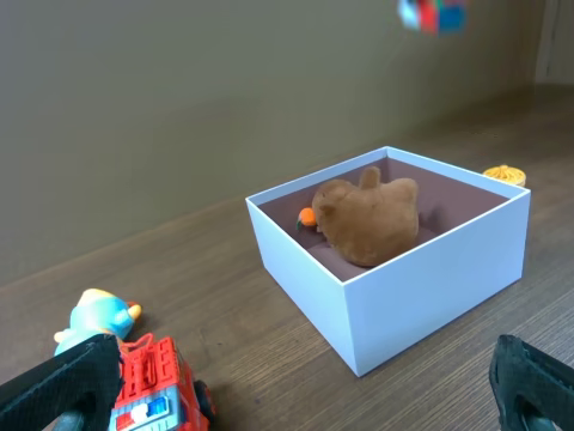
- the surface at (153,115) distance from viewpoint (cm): 56.3
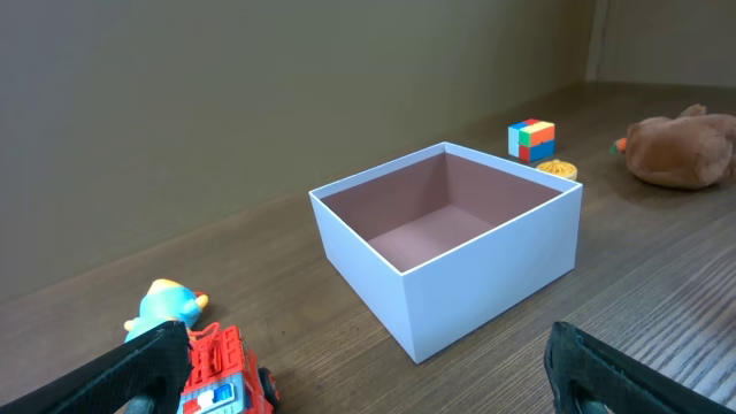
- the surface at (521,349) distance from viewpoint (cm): 29.2
